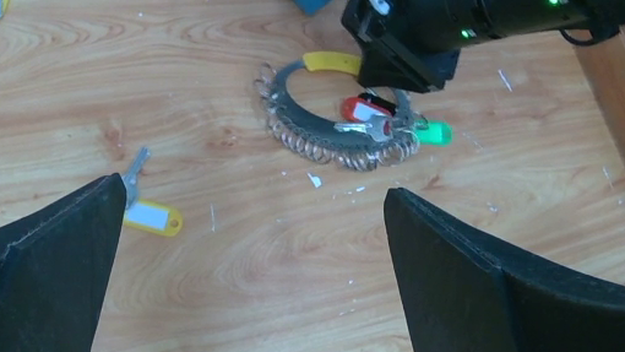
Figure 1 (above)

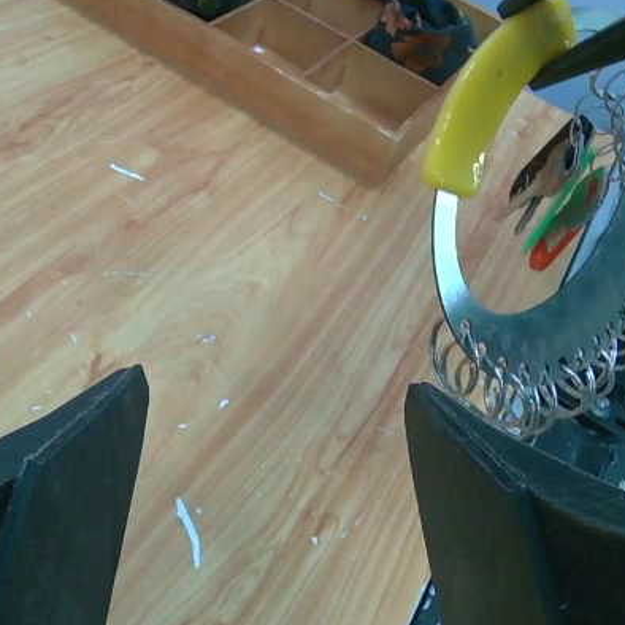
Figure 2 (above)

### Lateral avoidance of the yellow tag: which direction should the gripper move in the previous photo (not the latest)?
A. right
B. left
A. right

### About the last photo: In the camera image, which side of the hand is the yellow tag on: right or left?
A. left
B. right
B. right

